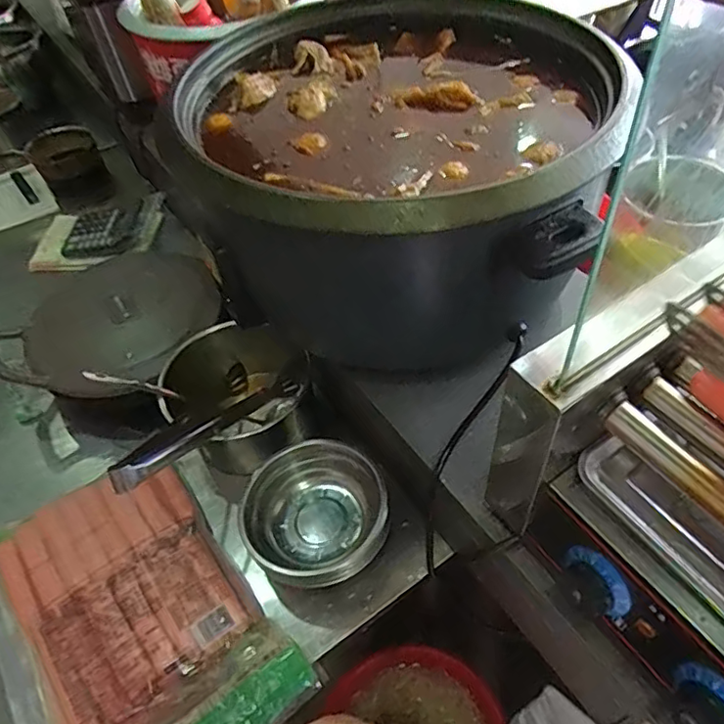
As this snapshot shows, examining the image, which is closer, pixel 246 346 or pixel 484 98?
pixel 484 98

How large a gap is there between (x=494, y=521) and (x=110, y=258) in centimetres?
79.0

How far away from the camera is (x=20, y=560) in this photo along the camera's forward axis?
0.650 metres

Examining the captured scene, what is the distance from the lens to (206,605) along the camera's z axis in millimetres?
591

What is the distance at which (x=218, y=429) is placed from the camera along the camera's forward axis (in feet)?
2.167

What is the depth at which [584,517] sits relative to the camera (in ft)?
1.432

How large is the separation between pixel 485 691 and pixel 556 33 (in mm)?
1012

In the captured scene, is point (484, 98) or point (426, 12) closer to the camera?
point (484, 98)

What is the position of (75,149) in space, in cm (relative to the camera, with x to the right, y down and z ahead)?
(-56.9, -42.4, 118.4)

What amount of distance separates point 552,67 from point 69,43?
1130mm

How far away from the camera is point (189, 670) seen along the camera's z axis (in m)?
0.560

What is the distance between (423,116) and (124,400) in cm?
53.4

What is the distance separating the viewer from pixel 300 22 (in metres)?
0.739

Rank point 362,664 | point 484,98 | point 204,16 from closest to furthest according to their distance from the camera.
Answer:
point 484,98, point 204,16, point 362,664

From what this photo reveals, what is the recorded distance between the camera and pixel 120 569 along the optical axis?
2.047 ft

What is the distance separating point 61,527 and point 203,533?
0.535 feet

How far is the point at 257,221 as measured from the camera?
0.480 meters

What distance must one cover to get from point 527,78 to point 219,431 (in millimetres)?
528

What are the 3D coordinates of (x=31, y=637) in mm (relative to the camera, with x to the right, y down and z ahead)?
(-338, 284, 596)

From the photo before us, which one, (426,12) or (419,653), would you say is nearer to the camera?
(426,12)

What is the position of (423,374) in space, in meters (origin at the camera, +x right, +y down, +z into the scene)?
(0.071, 0.015, 0.645)

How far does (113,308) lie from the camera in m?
0.829

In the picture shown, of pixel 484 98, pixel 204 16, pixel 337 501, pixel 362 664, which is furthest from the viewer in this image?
pixel 362 664
